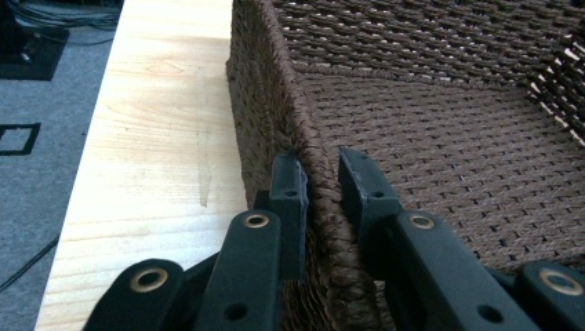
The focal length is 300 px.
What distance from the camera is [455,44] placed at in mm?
306

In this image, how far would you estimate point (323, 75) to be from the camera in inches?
11.69

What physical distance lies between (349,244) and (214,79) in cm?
24.5

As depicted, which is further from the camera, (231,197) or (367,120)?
(367,120)

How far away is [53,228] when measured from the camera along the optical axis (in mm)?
804

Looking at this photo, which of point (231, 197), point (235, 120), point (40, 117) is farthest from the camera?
point (40, 117)

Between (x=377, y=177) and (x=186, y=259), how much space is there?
0.135 m

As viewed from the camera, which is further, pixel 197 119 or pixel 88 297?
pixel 197 119

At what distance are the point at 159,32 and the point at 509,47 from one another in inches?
14.78

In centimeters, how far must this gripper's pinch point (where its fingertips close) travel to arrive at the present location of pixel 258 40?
10.6

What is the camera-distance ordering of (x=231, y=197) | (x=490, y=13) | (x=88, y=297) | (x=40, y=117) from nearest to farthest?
1. (x=88, y=297)
2. (x=231, y=197)
3. (x=490, y=13)
4. (x=40, y=117)

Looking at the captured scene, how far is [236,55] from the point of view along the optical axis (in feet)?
0.774

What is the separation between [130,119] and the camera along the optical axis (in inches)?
9.21

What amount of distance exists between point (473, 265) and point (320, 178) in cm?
4.6

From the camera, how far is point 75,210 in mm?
182

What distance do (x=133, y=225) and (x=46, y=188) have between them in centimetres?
92.6

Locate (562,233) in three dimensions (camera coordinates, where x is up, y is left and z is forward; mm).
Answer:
(-55, -217, 239)

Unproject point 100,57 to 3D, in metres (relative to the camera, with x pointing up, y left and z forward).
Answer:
(0.458, 0.813, 1.253)

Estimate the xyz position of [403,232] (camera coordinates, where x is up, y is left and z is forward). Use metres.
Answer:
(-0.015, -0.025, 0.068)

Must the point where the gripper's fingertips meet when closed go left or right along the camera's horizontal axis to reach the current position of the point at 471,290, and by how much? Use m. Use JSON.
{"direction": "right", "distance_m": 0.022}

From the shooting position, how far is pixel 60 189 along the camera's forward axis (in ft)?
2.866

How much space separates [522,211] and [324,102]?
0.188 metres

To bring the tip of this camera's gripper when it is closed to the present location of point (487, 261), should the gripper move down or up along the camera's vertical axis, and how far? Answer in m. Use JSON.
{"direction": "down", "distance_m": 0.059}

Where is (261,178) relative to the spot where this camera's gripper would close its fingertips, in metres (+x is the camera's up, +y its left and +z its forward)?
(0.000, 0.027, 0.057)

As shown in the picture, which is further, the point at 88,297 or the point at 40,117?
the point at 40,117

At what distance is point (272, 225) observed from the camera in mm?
72

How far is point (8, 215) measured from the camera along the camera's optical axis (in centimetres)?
80.5
